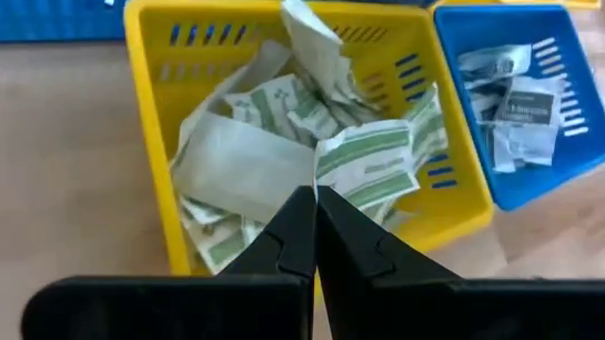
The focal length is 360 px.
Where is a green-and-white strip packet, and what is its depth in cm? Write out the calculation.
Position in the image: (363, 158)
Edges: (357, 126), (372, 205)
Size in the image = √((372 − 357)² + (205 − 126)²) = 80 px
Physical size ≈ 3.3 cm
Depth = focal length × physical size / size in the image = 360 × 3.3 / 80 = 14.8 cm
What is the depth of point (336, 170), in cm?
14.2
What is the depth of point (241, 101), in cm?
15.2
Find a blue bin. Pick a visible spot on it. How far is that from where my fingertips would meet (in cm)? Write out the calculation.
Where the fingertips would meet: pixel (312, 205), depth ≈ 11.0 cm
Blue bin: pixel (474, 28), depth ≈ 22.6 cm
Ahead = object depth − fingertip depth = 22.6 − 11.0 = 11.6 cm
Right of the fingertips ≈ 11.4 cm
Down from the fingertips ≈ -9.2 cm
Distance = √(ahead² + right² + down²) = √(11.6² + 11.4² + (-9.2)²) = 18.7 cm
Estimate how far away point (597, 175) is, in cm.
34.2
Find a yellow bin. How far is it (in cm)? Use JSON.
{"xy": [195, 36], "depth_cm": 14.4}
